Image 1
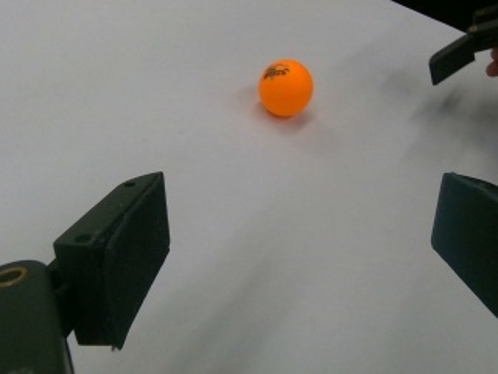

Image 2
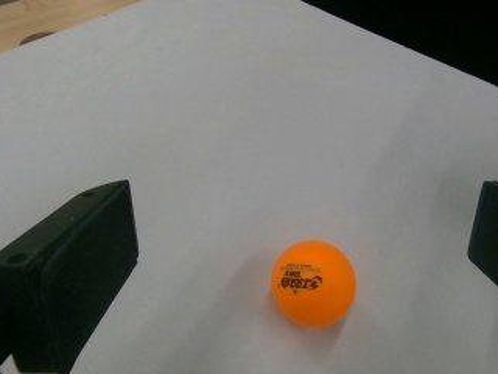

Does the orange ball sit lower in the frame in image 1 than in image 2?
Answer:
no
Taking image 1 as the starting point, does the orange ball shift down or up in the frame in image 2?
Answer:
down
